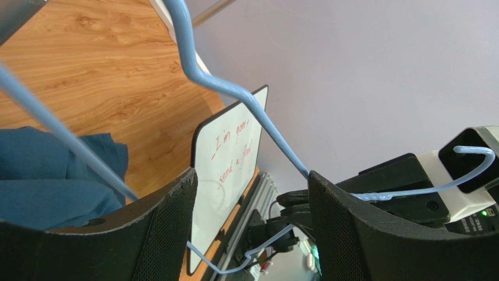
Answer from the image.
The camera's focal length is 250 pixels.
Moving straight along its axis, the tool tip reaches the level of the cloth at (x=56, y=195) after 35 millimeters.
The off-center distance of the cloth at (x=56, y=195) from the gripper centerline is 193 millimeters left.
